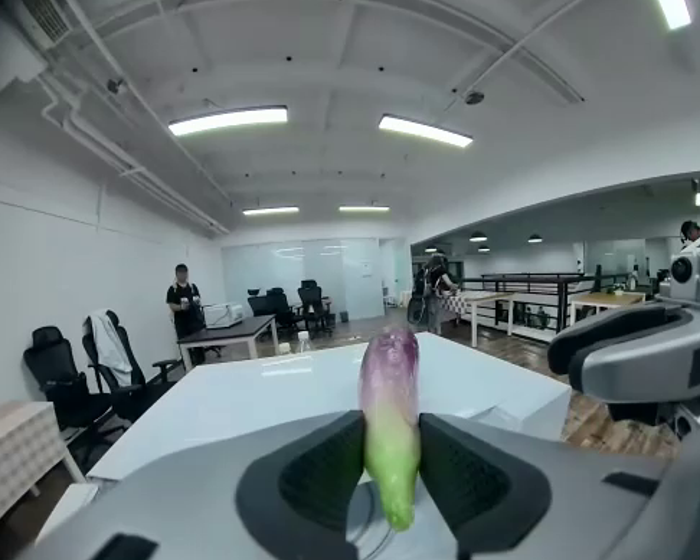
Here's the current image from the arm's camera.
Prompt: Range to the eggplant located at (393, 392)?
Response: 11 cm

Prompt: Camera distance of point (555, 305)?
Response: 237 cm

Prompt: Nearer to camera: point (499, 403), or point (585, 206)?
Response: Point (499, 403)

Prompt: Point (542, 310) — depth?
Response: 274 cm

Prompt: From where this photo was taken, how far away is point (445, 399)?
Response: 17 cm

